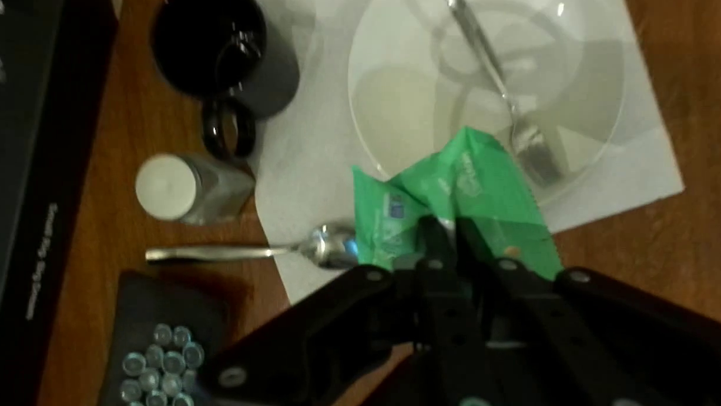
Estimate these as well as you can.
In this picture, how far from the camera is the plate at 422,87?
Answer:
37.1 centimetres.
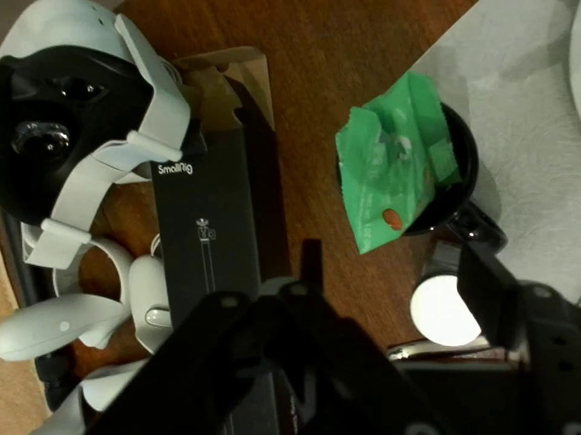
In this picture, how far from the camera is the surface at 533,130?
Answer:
31.2 centimetres.
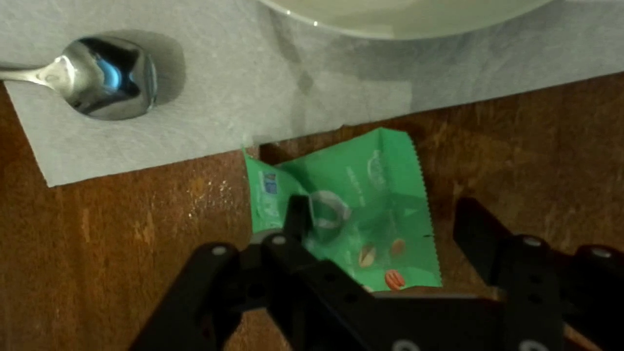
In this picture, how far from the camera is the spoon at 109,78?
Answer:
15.1 centimetres.
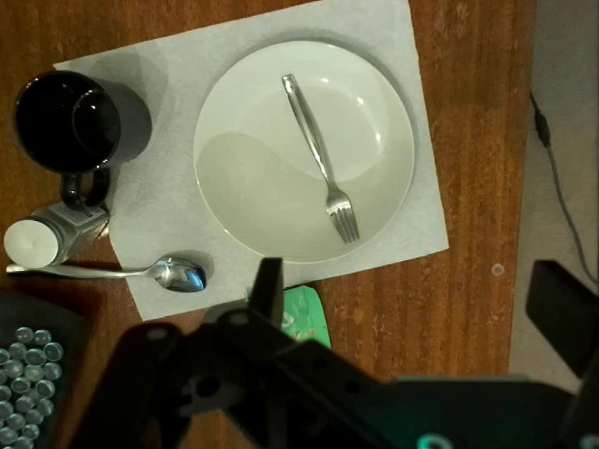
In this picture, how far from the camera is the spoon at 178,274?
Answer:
48.0 centimetres.
